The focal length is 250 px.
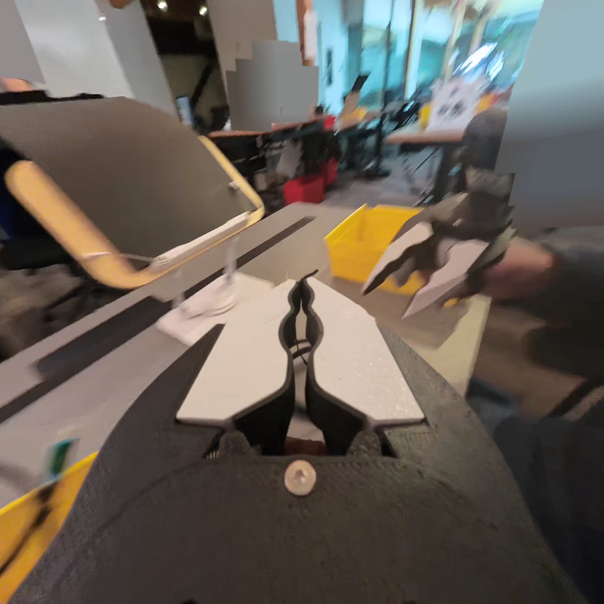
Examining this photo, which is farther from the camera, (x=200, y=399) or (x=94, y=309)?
(x=94, y=309)

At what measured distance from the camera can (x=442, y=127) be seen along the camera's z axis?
5.474 feet

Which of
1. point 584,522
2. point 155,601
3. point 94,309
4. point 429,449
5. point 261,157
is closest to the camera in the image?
point 155,601

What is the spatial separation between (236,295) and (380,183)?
3.505 m

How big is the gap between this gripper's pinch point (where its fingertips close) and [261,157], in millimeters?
3293

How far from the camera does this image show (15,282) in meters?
2.325

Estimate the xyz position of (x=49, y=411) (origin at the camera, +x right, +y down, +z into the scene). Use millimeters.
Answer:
(-407, 176, 408)

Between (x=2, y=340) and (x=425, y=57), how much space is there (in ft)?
22.338

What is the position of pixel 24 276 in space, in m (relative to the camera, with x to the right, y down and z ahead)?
(-2.650, -0.239, 2.418)

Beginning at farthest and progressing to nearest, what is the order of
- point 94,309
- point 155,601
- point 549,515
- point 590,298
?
1. point 94,309
2. point 590,298
3. point 549,515
4. point 155,601

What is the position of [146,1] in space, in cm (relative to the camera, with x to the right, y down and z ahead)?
(-303.5, -586.5, 494.4)

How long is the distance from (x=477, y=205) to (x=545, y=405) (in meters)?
1.195

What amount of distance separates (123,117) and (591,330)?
0.813 meters

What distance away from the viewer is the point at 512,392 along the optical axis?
106.3 centimetres

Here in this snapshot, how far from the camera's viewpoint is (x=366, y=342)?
86 millimetres

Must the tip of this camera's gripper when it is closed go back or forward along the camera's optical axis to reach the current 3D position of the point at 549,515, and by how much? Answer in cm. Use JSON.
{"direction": "forward", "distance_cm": 8.5}

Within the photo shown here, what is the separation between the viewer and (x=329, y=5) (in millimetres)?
4513

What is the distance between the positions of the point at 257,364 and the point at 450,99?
2.169m

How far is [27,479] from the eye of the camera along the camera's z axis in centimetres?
33.0

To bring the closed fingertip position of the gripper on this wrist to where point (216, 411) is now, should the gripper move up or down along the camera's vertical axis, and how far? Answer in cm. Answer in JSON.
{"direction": "down", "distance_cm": 3.9}

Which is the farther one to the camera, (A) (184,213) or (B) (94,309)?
(B) (94,309)

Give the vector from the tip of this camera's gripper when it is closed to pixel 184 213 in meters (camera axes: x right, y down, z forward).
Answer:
(-0.209, -0.147, 0.310)

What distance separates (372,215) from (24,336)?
7.632 feet

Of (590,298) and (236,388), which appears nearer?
(236,388)

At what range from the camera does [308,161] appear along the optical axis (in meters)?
3.341

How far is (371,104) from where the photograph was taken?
4819mm

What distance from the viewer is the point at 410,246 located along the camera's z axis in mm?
268
